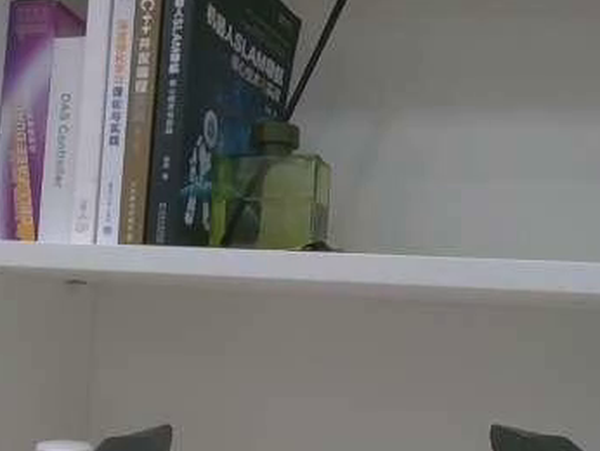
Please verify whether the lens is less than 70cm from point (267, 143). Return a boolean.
True
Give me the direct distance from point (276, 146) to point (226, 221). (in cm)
Roughly 7.2cm in a straight line.
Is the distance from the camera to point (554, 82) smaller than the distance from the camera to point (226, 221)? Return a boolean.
False
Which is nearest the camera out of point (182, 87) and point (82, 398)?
Point (182, 87), by the look of it.
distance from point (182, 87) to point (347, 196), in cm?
approx 21.4cm
